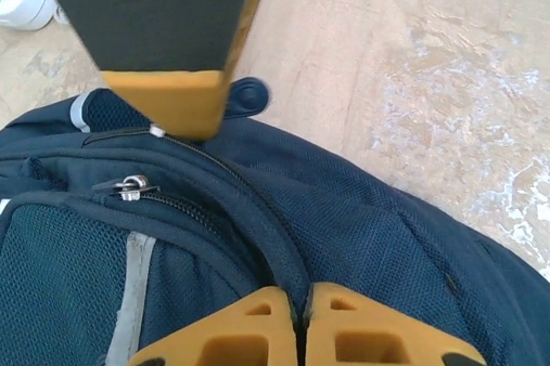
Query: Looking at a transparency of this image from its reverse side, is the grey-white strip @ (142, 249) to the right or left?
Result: Right.
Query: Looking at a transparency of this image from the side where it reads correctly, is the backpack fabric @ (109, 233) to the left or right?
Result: Left.
